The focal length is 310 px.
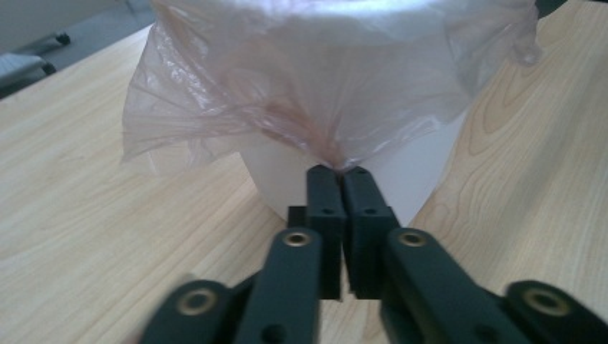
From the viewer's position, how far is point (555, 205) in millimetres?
201

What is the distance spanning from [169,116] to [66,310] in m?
0.153

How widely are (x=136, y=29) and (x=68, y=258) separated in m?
2.104

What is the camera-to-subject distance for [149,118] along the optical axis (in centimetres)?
14.3

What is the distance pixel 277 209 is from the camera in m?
0.212

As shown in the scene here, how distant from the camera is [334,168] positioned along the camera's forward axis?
0.361ft

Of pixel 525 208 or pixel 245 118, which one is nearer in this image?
pixel 245 118

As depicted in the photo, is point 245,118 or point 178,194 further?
point 178,194

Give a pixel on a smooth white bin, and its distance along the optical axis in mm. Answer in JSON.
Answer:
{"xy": [416, 172], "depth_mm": 162}

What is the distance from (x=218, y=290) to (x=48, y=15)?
160.9cm

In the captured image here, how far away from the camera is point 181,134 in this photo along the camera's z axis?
141mm

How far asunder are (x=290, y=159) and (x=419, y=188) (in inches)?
3.30

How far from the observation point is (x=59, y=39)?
6.219 ft

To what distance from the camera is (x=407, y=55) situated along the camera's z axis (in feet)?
0.306

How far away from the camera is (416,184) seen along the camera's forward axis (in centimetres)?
17.0

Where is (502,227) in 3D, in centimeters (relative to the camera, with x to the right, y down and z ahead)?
(12.6, 3.5, 19.5)

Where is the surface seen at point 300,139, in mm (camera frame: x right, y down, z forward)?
(-1, -11, 111)

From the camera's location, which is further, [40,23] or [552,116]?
[40,23]

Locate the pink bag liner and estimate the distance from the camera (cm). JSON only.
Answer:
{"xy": [316, 93], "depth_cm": 9.7}
